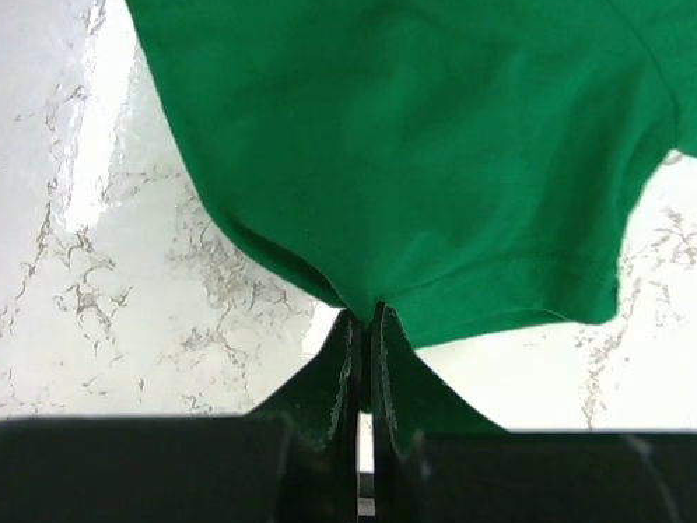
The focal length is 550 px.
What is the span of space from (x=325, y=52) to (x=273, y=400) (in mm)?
109

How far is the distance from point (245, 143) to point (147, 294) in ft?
0.20

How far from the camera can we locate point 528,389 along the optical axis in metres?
0.23

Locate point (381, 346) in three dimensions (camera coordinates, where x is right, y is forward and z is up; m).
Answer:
(0.007, 0.113, -0.017)

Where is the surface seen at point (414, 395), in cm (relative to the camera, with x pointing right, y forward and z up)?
(1.1, 8.8, -2.1)

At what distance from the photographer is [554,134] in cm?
18.2

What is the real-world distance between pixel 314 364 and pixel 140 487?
7.1 centimetres

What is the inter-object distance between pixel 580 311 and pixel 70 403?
7.24 inches

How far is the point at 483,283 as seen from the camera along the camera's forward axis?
196mm

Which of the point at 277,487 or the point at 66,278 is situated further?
the point at 66,278

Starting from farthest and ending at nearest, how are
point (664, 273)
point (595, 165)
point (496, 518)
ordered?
point (664, 273)
point (595, 165)
point (496, 518)

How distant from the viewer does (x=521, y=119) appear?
0.18 meters

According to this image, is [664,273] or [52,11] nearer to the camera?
[52,11]

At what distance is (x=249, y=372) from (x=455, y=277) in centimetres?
8.2

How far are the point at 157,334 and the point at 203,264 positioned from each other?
3.0 cm

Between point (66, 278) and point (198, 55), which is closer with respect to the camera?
point (198, 55)

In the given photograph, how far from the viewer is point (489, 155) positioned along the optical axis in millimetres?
176

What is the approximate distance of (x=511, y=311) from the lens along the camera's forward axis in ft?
0.66

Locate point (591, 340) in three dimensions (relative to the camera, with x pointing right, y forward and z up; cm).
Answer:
(10.3, 22.8, -3.4)

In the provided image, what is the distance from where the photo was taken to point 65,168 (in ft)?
0.53

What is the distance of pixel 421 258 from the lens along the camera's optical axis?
0.18m

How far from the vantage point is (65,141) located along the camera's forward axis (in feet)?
0.52

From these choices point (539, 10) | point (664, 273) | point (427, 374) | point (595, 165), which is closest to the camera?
point (427, 374)
